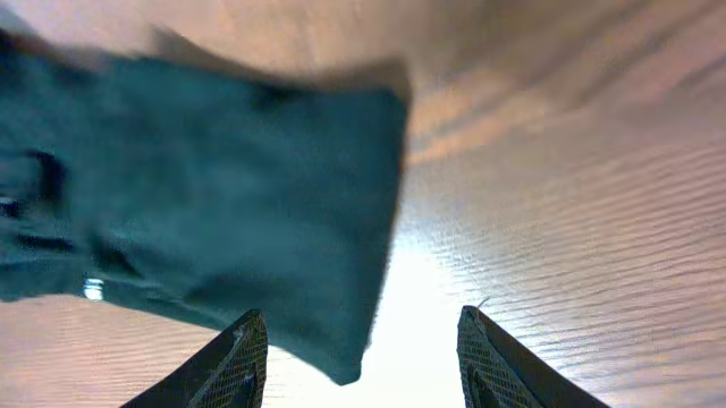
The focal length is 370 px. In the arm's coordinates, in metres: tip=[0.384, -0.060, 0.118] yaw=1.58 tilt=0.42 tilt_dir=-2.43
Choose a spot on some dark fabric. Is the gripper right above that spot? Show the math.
Dark fabric: pixel (200, 183)
Going straight down, the gripper lands at: (420, 238)
Error right in the picture ≈ -0.130 m
Error up in the picture ≈ 0.031 m
Picture right, in the arm's axes = (cos(yaw), sin(yaw)) = (cos(1.58), sin(1.58)) = (-0.009, 1.000)
Picture up, in the arm's axes = (-sin(yaw), cos(yaw)) = (-1.000, -0.009)
Move = error right × picture right + error up × picture up = -0.130 × (-0.009, 1.000) + 0.031 × (-1.000, -0.009) = (-0.030, -0.130) m
New position = tip + move = (0.384, -0.060) + (-0.030, -0.130) = (0.354, -0.190) m
Distance to move = √((-0.030)² + (-0.130)²) = 0.133 m
Lined up (within 0.02 m)? 0.133 ≥ 0.02, so no
